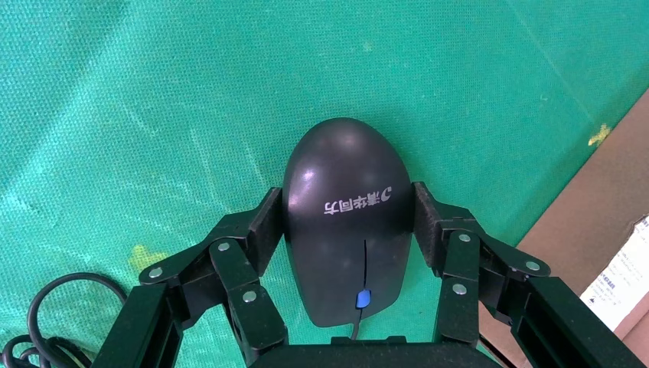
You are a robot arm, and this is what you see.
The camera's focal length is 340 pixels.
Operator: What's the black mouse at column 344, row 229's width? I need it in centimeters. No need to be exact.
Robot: About 6 centimeters.
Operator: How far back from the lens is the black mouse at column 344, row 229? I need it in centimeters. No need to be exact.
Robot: About 13 centimeters.
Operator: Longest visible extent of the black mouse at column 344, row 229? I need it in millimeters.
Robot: About 94 millimeters.
